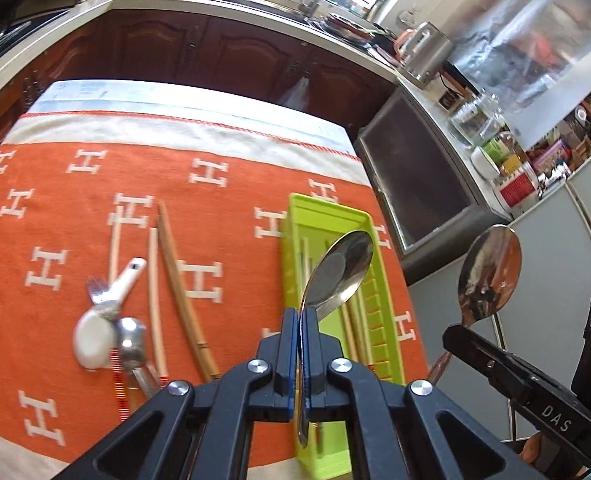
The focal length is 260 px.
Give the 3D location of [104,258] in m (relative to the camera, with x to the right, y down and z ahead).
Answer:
(-0.191, 0.017, 0.207)

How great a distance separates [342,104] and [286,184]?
76.5 centimetres

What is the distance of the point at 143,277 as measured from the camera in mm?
219

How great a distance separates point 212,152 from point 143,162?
9.9cm

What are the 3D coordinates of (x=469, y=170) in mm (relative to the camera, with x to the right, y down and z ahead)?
(474, -192, 572)

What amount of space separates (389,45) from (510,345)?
135.5cm

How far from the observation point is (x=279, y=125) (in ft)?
1.448

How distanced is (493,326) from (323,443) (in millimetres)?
546

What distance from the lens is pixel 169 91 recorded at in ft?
1.230

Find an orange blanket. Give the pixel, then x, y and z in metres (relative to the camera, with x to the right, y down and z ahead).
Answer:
(232, 249), at (-0.069, 0.010, 0.278)

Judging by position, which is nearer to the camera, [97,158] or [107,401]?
[107,401]

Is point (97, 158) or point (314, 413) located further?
point (97, 158)

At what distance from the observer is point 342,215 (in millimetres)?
333

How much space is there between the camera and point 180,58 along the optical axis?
0.641 metres

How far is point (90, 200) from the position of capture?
8.82 inches

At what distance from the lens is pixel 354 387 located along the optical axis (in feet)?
0.204

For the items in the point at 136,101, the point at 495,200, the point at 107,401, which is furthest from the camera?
the point at 495,200

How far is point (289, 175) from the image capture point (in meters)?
0.378
